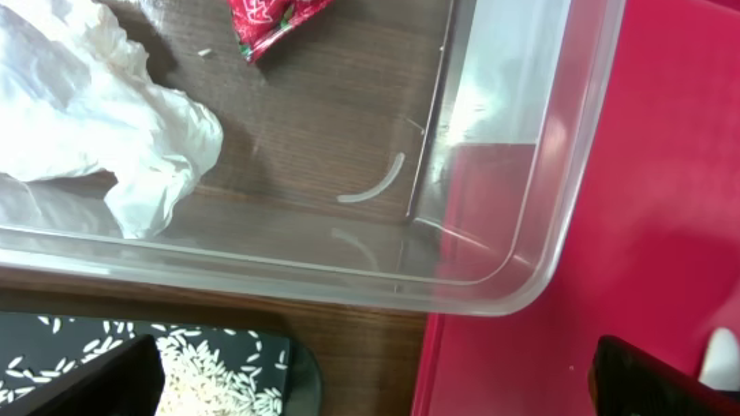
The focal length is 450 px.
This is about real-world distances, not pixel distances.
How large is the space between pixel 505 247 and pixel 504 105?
52 millimetres

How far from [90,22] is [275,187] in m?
0.091

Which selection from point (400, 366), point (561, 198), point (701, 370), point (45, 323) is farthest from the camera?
point (701, 370)

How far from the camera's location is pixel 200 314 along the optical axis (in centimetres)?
20.2

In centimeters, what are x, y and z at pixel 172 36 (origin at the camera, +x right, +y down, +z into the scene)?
(-8.2, -7.2, 18.5)

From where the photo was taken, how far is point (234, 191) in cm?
19.9

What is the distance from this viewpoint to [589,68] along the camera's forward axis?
4.78 inches

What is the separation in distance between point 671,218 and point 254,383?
25.0 centimetres

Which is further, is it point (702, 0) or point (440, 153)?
point (702, 0)

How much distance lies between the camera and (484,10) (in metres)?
0.183

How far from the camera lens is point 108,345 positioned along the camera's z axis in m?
0.191

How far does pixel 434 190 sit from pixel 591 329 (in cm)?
12.9

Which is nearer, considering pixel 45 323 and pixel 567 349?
pixel 45 323

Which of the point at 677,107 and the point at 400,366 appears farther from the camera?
the point at 677,107

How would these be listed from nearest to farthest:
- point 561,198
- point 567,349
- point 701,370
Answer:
point 561,198
point 567,349
point 701,370

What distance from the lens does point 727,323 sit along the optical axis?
0.276 meters

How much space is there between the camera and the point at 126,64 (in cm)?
15.9

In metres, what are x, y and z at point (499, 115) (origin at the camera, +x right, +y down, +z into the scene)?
(0.047, -0.034, 0.158)

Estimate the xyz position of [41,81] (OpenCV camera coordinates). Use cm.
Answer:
(-8.9, -3.5, 12.1)

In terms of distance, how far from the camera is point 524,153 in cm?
14.0

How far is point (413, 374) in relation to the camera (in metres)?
0.230

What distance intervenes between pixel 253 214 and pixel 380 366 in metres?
0.099
